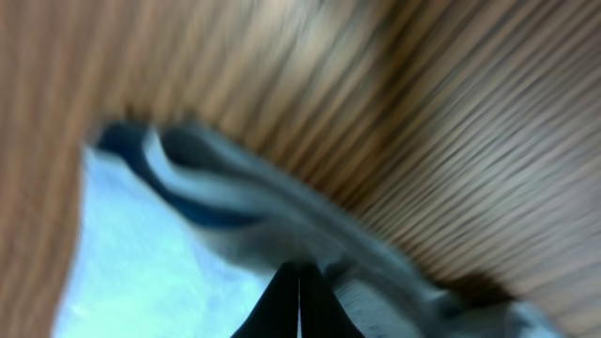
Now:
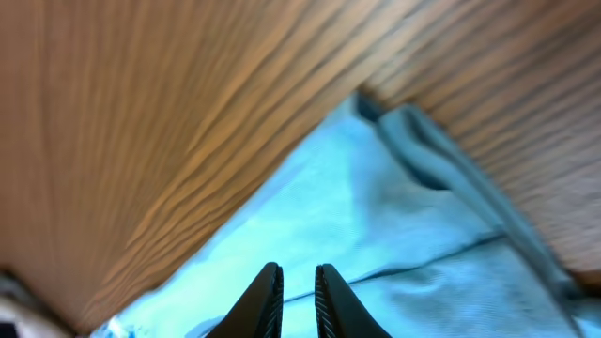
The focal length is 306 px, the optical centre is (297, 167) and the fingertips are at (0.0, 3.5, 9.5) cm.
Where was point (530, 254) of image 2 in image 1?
[391, 278]
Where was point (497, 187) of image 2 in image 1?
[336, 206]
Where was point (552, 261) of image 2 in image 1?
[419, 277]
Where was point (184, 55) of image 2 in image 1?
out of view
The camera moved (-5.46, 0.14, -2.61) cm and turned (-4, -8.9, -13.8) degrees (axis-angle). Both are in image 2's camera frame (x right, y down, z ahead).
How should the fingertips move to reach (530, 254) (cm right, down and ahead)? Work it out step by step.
Same point in image 1: (391, 278)
Lens distortion: small
With the camera's turn undone = (391, 278) rotated by (4, 8.9, 13.8) degrees = (414, 285)
Disparity in x = 414 - 530 = -116 px
Pixels from centre = 414 - 297 = 117 px
Depth = (focal length × move right - pixels from centre × move ahead) / disparity = (306 × (-5.46) - 117 × (-2.61)) / (-116) = (-1670.76 - (-305.37)) / (-116) = -1365.39 / (-116) = 11.8 cm
Right of the camera = (x - centre x) × depth / focal length = (530 - 297) × 11.8 / 306 = 9.0 cm
Down from the camera = (y - centre y) × depth / focal length = (254 - 167) × 11.8 / 306 = 3.4 cm
From the fingertips = (right, down, depth) - fingertips = (9.0, 3.4, 11.8) - (0.0, 3.5, 9.5) = (9.0, -0.1, 2.3) cm
Would the fingertips close on that exact spot? no
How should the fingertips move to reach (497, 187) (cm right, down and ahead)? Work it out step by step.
Same point in image 1: (336, 206)
Lens distortion: small
With the camera's turn undone = (336, 206) rotated by (4, 8.9, 13.8) degrees = (376, 200)
Disparity in x = 376 - 497 = -121 px
Pixels from centre = 376 - 297 = 79 px
Depth = (focal length × move right - pixels from centre × move ahead) / disparity = (306 × (-5.46) - 79 × (-2.61)) / (-121) = (-1670.76 - (-206.19)) / (-121) = -1464.57 / (-121) = 12.1 cm
Right of the camera = (x - centre x) × depth / focal length = (497 - 297) × 12.1 / 306 = 7.9 cm
Down from the camera = (y - centre y) × depth / focal length = (187 - 167) × 12.1 / 306 = 0.8 cm
From the fingertips = (right, down, depth) - fingertips = (7.9, 0.8, 12.1) - (0.0, 3.5, 9.5) = (7.9, -2.7, 2.6) cm
Would the fingertips close on that exact spot? no
